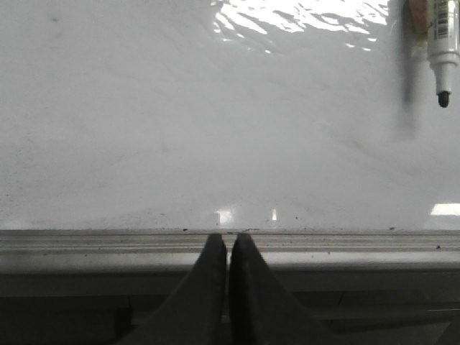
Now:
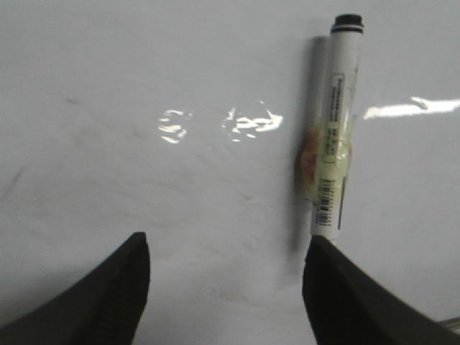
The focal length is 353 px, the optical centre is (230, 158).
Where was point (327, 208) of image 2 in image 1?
[446, 21]
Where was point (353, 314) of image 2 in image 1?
on the gripper
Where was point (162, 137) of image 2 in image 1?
out of view
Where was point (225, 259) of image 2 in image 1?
[335, 96]
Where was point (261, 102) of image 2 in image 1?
out of view
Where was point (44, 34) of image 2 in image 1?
out of view
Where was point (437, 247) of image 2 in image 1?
out of view
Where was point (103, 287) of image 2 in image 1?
on the gripper
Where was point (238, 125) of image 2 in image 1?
out of view
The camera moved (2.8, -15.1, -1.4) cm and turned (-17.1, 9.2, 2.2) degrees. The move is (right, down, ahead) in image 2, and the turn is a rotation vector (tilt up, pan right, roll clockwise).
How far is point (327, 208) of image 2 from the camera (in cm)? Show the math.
In image 1: (446, 21)
Lens distortion: small
With the camera's turn undone = (446, 21) rotated by (17.1, -9.2, -2.2) degrees = (397, -109)
Disparity in y = -109 - 208 = -317 px
Pixels from centre = -109 - 158 = -267 px
Depth = (focal length * move down - pixels from centre * move ahead) / disparity = (353 * (-15.1) - (-267) * (-1.4)) / (-317) = (-5330.3 - 373.8) / (-317) = -5704.1 / (-317) = 18.0 cm
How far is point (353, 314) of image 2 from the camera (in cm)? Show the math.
In image 1: it moves with the camera, so can't triangulate
Estimated depth ~ 7.4 cm
